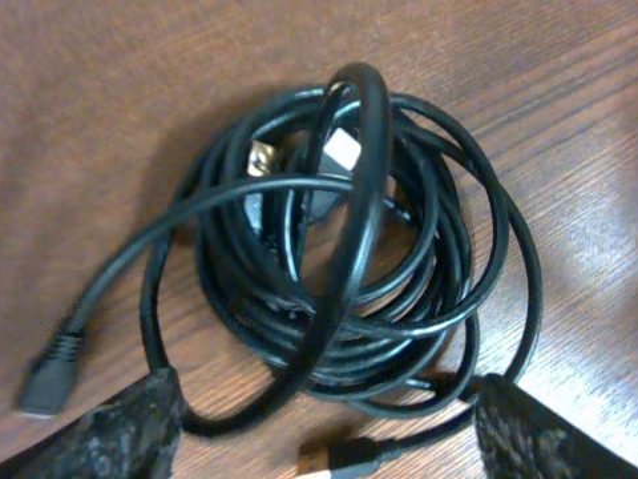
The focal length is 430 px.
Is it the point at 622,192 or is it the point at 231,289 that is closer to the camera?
the point at 231,289

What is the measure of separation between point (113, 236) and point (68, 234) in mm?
16

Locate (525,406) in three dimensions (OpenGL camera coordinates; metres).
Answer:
(0.038, -0.031, -0.077)

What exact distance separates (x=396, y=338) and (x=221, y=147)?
0.090 meters

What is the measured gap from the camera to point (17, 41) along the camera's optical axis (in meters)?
0.169

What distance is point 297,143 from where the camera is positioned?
170mm

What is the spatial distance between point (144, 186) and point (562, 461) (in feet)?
0.527

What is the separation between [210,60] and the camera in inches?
7.03

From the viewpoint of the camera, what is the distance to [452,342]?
0.184 meters

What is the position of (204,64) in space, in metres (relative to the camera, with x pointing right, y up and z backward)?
(-0.047, 0.071, -0.178)

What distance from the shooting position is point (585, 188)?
0.198 meters

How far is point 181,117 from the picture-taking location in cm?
17.5

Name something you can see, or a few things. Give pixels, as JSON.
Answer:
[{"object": "cables", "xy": [339, 240]}]

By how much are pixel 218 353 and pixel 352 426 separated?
6.2 centimetres

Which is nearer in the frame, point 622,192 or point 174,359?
point 174,359

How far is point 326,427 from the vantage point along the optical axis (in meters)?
0.175

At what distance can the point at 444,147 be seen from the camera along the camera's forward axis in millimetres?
172
